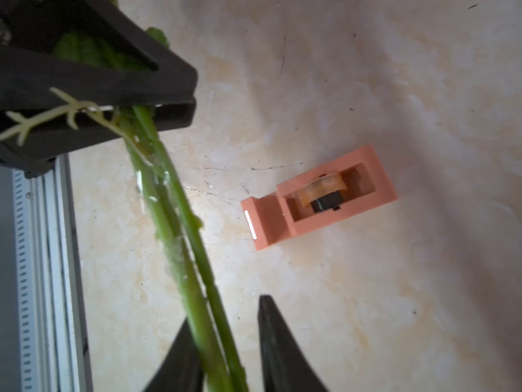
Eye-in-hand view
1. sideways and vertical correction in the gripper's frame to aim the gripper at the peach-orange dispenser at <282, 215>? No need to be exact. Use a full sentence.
To center the peach-orange dispenser at <282, 215> on the tool axis, the gripper moves 5 centimeters to the right and 3 centimeters down.
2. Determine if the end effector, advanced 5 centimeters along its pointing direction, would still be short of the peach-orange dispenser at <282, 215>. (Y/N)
Y
